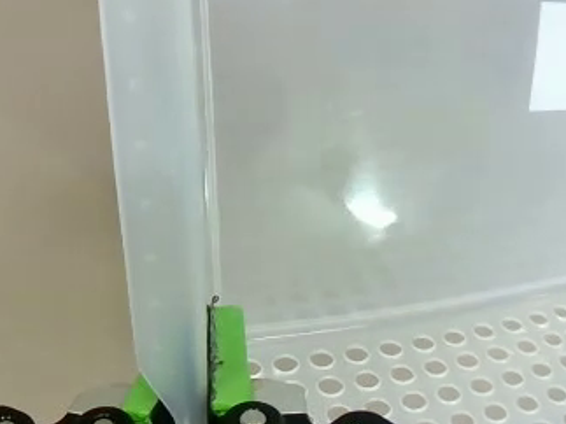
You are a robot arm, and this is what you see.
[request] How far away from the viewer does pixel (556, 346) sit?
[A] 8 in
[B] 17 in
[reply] A
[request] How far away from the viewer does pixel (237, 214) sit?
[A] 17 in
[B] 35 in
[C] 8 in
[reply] C
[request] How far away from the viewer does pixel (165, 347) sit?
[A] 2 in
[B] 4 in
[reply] B
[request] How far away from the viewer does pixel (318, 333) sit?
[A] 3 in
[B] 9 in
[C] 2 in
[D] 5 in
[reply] B
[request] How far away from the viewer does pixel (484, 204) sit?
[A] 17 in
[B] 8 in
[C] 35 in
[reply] B
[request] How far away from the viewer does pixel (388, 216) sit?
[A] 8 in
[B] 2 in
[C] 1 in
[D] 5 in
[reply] A
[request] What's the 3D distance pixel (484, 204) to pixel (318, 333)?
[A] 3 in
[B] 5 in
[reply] A
